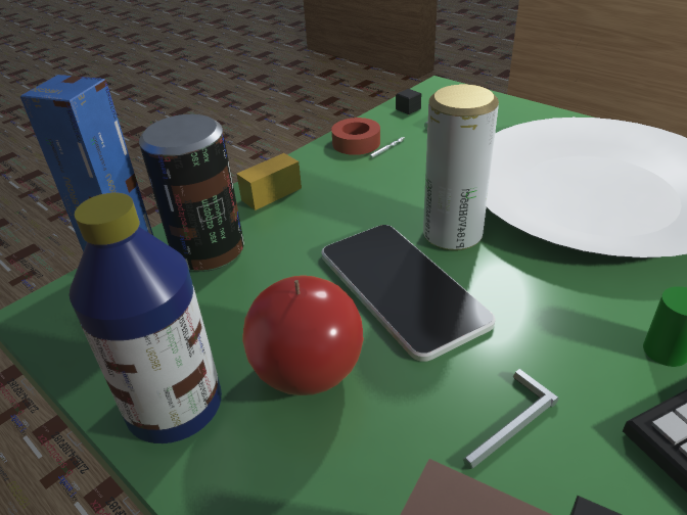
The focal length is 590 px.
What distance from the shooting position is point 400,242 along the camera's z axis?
52.3 centimetres

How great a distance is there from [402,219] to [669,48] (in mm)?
558

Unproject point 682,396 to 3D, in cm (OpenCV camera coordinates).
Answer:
(21.2, 8.7, 37.5)

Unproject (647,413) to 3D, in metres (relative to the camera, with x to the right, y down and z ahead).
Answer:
(0.186, 0.096, 0.366)

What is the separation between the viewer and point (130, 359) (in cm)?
33.0

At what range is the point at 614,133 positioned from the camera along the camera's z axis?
64.4cm

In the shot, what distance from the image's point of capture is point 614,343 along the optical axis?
1.412 feet

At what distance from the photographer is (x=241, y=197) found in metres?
0.60

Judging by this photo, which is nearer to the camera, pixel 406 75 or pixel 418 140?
pixel 418 140

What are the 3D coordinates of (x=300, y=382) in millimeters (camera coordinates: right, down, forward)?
(-27, 78, 369)

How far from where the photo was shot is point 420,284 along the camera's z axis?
1.569ft

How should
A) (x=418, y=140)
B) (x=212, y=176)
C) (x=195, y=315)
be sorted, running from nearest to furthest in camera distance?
1. (x=195, y=315)
2. (x=212, y=176)
3. (x=418, y=140)

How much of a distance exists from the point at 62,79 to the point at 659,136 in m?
0.57

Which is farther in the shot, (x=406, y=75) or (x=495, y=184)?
(x=406, y=75)

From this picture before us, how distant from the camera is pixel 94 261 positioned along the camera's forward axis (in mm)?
309

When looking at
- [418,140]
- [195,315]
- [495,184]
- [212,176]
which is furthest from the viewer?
[418,140]

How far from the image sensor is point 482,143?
18.02 inches

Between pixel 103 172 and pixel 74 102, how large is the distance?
58 millimetres

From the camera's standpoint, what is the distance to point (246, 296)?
0.49 meters

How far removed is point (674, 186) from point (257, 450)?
0.47 metres

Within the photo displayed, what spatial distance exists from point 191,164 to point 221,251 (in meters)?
0.09

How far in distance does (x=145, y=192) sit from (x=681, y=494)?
1755 millimetres

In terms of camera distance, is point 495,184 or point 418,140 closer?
point 495,184
